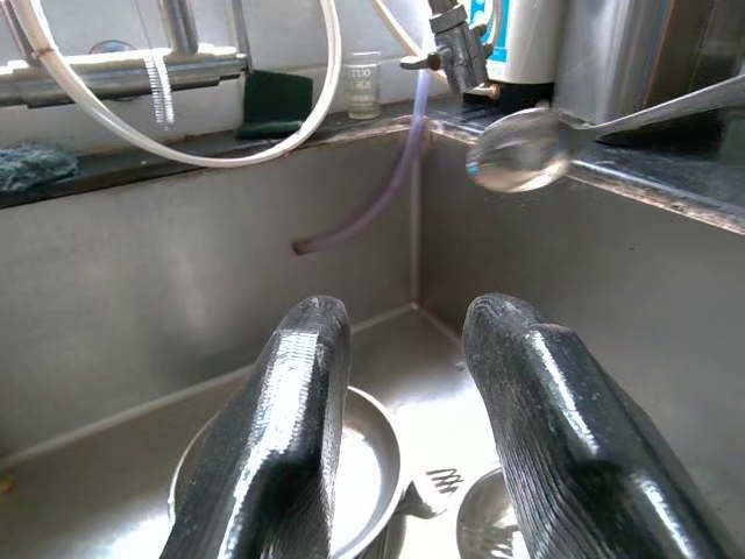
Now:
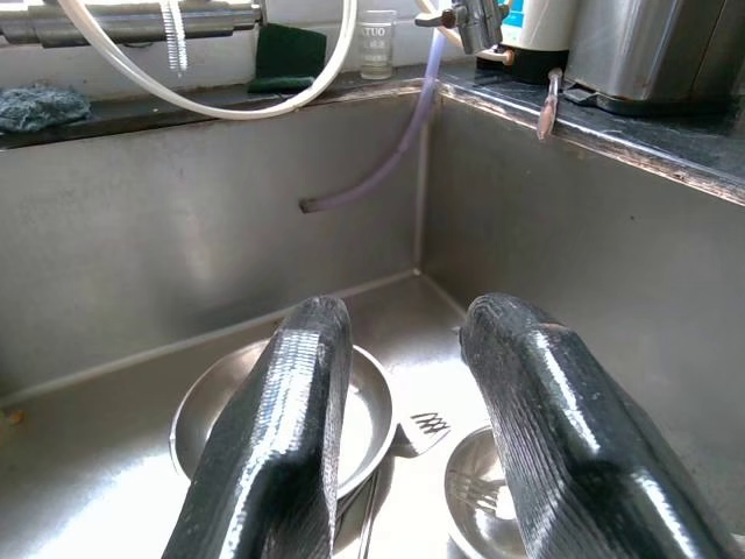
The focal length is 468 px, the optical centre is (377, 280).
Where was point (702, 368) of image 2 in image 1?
[717, 401]
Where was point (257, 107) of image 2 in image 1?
[246, 154]
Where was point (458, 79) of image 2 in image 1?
[446, 115]
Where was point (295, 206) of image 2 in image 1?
[288, 249]
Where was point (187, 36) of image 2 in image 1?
[174, 89]
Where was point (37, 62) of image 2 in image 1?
[23, 122]
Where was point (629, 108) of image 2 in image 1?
[619, 138]
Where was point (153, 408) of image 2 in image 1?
[149, 466]
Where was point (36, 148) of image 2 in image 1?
[22, 208]
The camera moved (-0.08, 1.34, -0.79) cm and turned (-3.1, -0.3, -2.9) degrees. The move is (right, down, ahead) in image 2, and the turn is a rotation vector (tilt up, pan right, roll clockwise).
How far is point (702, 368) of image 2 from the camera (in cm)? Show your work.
In image 1: (717, 401)
Lens distortion: small
Without the rotation = (717, 401) rotated by (3.1, 0.3, 2.9) degrees = (710, 392)
Parallax in y = 392 - 368 = 24 px
Pixels from centre = 392 - 280 = 112 px
Depth = (focal length · move down - pixels from centre · move ahead) / parallax = (468 · 1.34 - 112 · (-0.79)) / 24 = (627.12 - (-88.48)) / 24 = 715.6 / 24 = 29.8 cm
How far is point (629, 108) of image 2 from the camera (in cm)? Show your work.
In image 1: (619, 138)
Lens distortion: small
Without the rotation = (619, 138) rotated by (3.1, 0.3, 2.9) degrees = (634, 122)
Parallax in y = 122 - 108 = 14 px
Pixels from centre = 122 - 280 = -158 px
Depth = (focal length · move down - pixels from centre · move ahead) / parallax = (468 · 1.34 - (-158) · (-0.79)) / 14 = (627.12 - 124.82) / 14 = 502.3 / 14 = 35.9 cm
